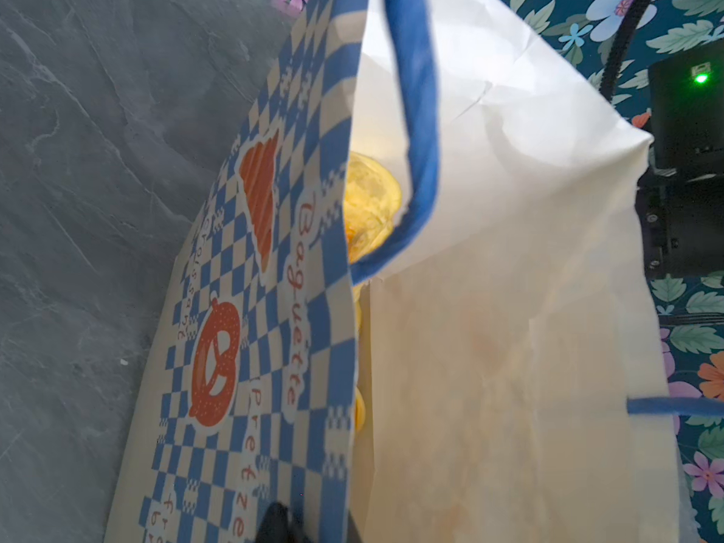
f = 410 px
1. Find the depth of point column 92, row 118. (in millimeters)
That's 328 mm.
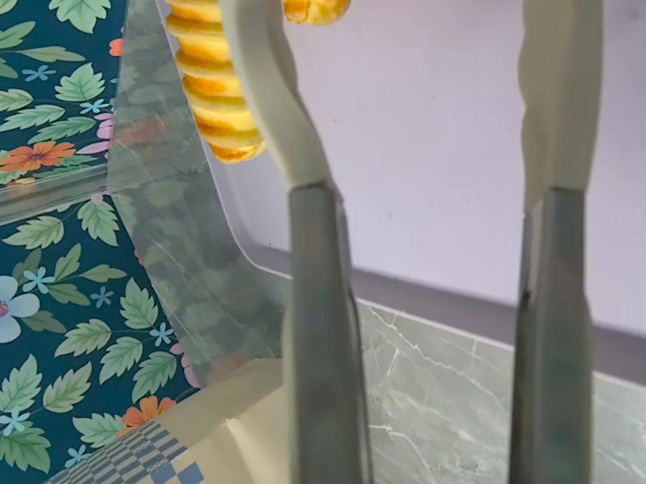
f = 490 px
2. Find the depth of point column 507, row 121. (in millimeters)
That's 164 mm.
